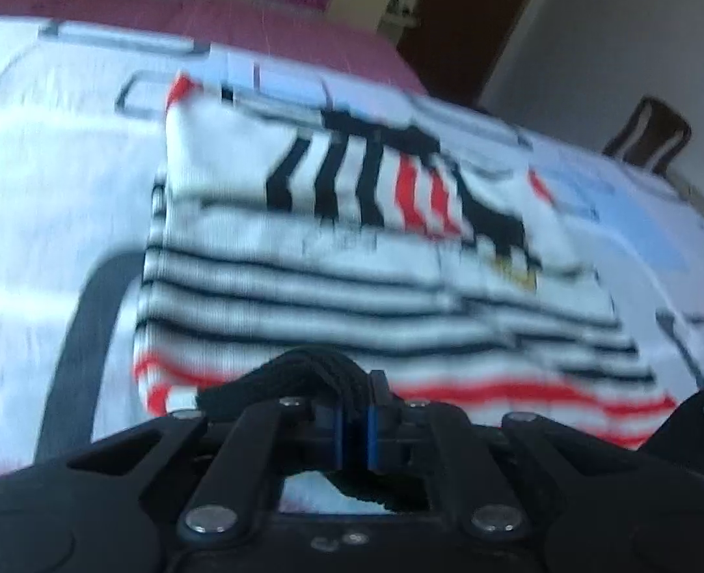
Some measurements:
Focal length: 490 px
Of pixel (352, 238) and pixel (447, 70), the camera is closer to pixel (352, 238).
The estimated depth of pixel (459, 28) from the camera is 311.7 centimetres.
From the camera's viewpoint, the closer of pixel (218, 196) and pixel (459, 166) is pixel (218, 196).
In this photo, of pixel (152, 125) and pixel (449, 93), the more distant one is pixel (449, 93).
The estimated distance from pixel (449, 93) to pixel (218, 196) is 352.4 centimetres.
